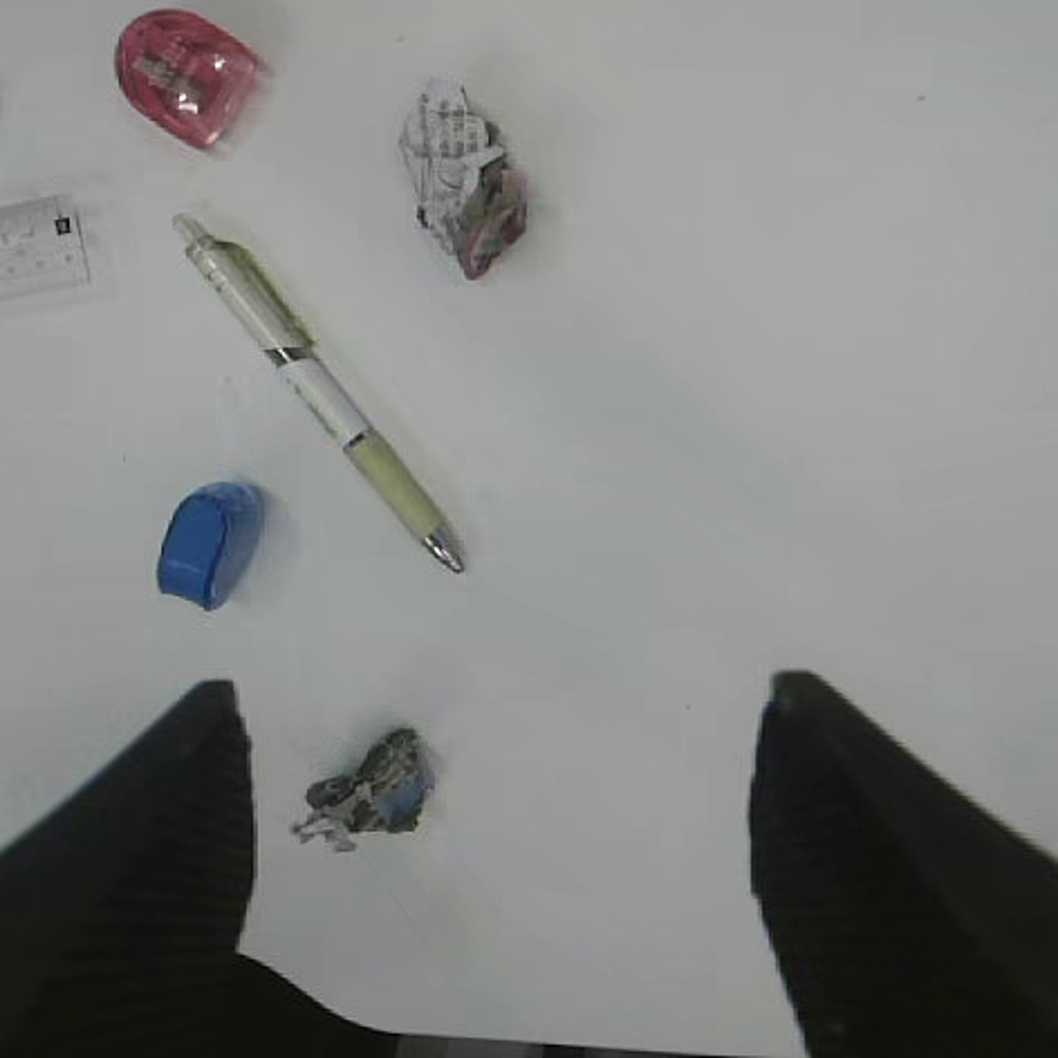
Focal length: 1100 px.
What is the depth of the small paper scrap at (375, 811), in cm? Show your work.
Real size ~ 2.6 cm
Edge pixels: (346, 769), (392, 835)
Size in the image = sqrt((392 - 346)**2 + (835 - 769)**2) = 80 px
Distance = focal length * real size / size in the image = 1100 * 2.6 / 80 = 35.8 cm
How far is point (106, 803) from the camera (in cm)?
9.0
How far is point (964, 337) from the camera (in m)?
0.35
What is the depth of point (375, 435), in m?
0.36
